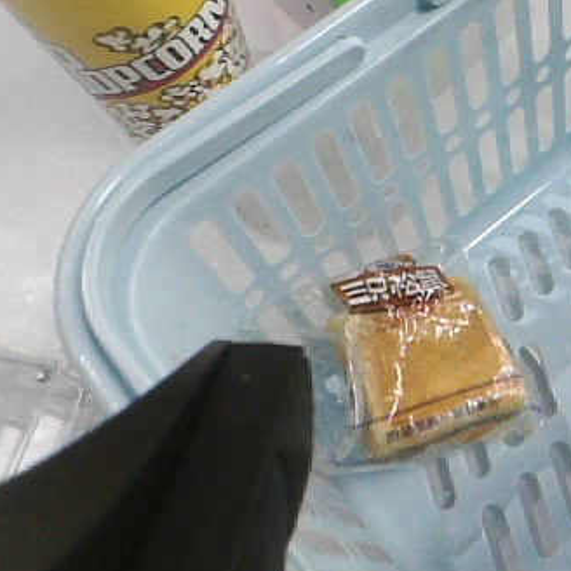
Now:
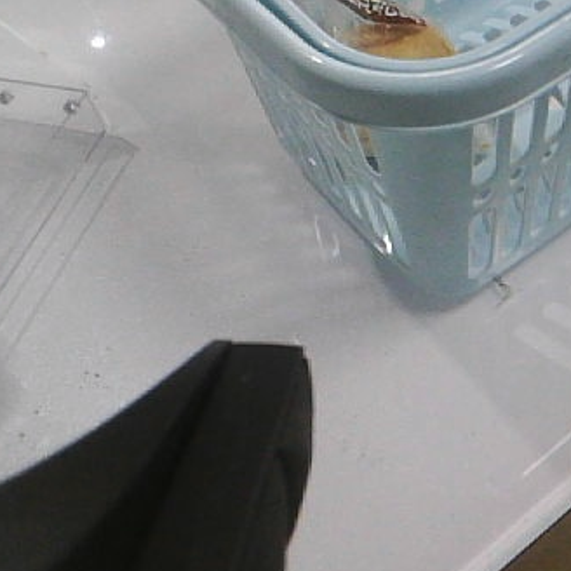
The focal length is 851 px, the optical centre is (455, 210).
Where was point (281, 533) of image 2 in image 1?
on the gripper
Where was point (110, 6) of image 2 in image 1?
[76, 191]
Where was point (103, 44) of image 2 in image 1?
hidden
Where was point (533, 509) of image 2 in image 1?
out of view
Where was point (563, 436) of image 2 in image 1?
out of view
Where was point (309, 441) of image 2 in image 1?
on the gripper
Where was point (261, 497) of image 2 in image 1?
on the gripper
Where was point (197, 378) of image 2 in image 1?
on the gripper
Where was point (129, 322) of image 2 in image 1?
out of view
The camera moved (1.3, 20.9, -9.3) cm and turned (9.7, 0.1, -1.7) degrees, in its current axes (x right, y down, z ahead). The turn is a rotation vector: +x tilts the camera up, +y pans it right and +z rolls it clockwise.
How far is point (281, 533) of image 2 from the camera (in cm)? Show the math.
In image 1: it moves with the camera, so can't triangulate
Depth ≈ 9.8 cm
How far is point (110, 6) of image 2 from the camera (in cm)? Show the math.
In image 1: (76, 191)
Lens distortion: small
Without the rotation = (76, 191) rotated by (-9.7, -0.1, 1.7) degrees = (69, 325)
Parallax in y = 325 - 6 = 319 px
Pixels from centre = 325 - 210 = 115 px
Depth = (focal length × move down - pixels from centre × move ahead) / parallax = (851 × 20.9 - 115 × (-9.3)) / 319 = (17785.9 - (-1069.5)) / 319 = 18855.4 / 319 = 59.1 cm
